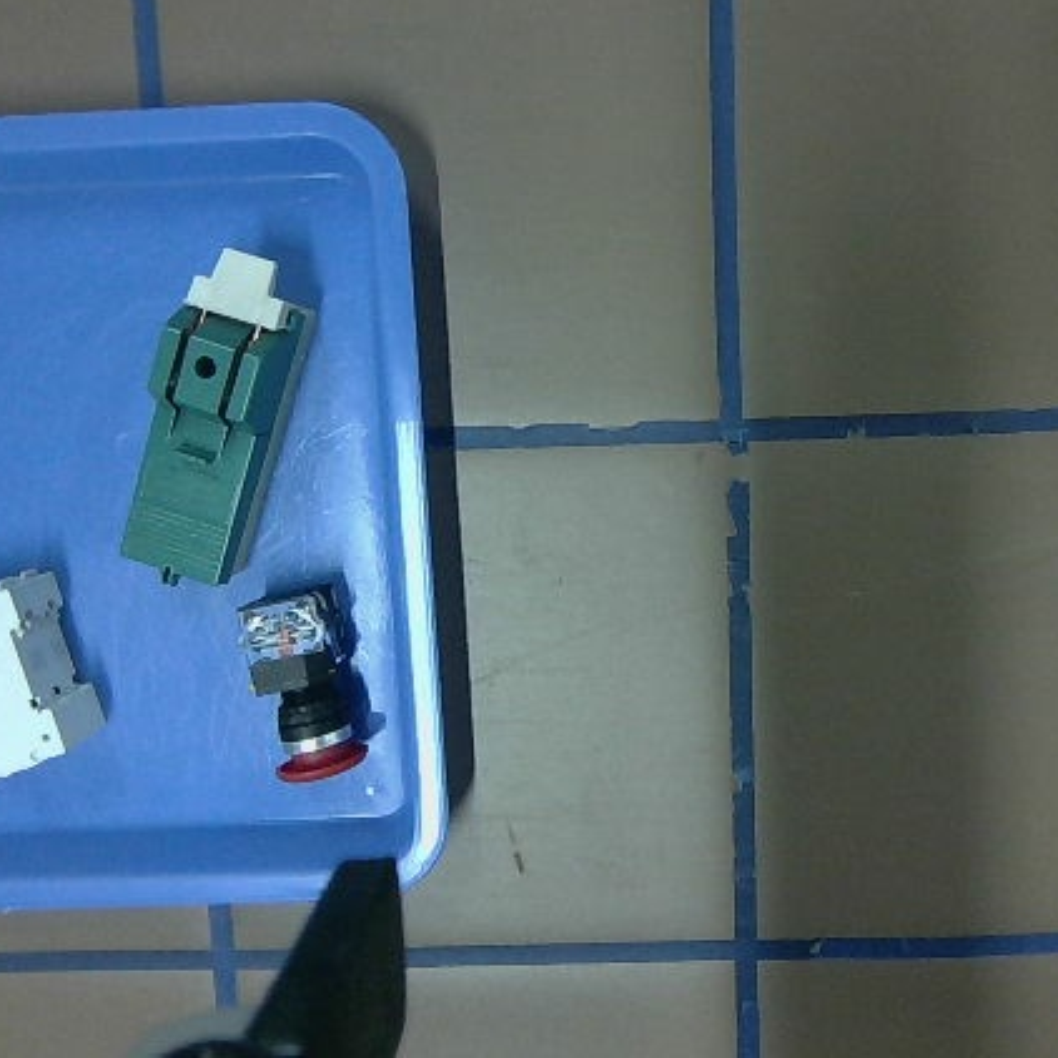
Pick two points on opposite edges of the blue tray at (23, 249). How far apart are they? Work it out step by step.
True size ≈ 33.6 cm
Opposite edges: (118, 113), (150, 902)
Apparent size = sqrt((150 - 118)^2 + (902 - 113)^2) = 790 px
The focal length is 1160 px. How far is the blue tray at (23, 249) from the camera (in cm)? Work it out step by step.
Depth = focal length * true size / apparent size = 1160 * 33.6 / 790 = 49.3 cm
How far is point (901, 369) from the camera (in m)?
0.497
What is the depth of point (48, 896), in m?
0.507
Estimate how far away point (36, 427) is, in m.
0.503
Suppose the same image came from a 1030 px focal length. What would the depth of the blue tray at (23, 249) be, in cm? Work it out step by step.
Depth = focal length * true size / apparent size = 1030 * 33.6 / 790 = 43.8 cm
